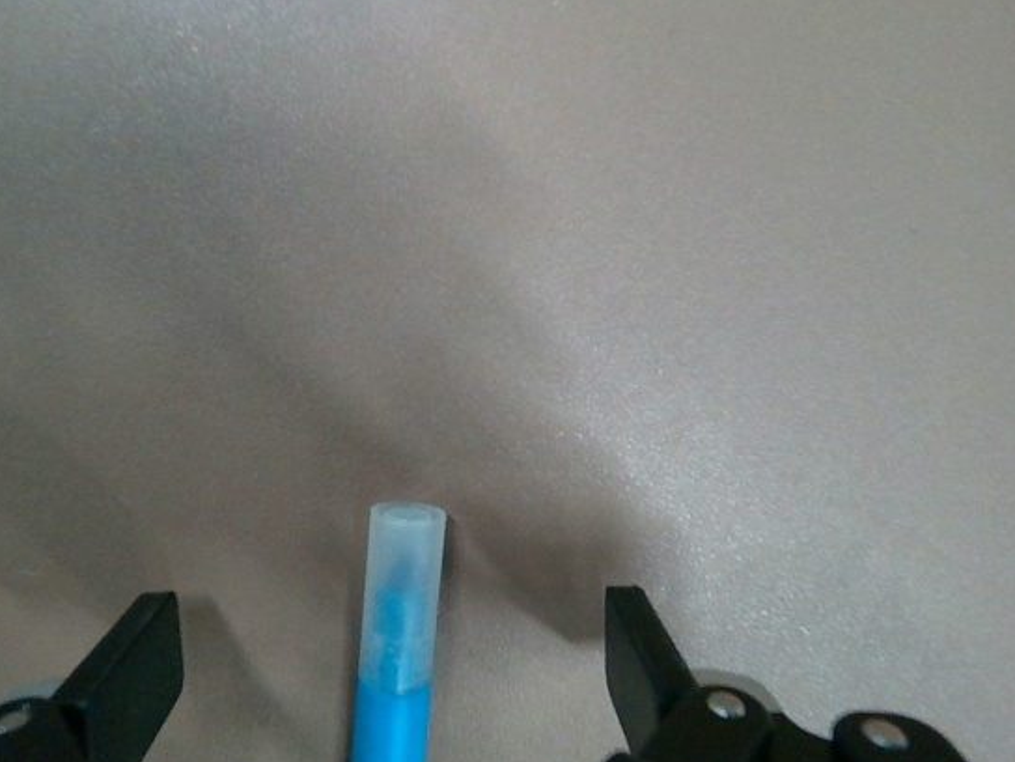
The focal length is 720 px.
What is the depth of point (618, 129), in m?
0.150
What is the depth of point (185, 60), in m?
0.149
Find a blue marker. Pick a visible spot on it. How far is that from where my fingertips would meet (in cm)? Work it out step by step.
Where the fingertips would meet: pixel (393, 602), depth: about 16.4 cm
Blue marker: pixel (405, 550), depth: about 14.4 cm
Ahead = object depth - fingertip depth = 14.4 - 16.4 = -2.0 cm
Right of the fingertips: about 0.4 cm
Down from the fingertips: about -1.8 cm
Straight-line distance = sqrt(ahead^2 + right^2 + down^2) = sqrt((-2.0)^2 + 0.4^2 + (-1.8)^2) = 2.7 cm
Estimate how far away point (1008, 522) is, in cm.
15.2
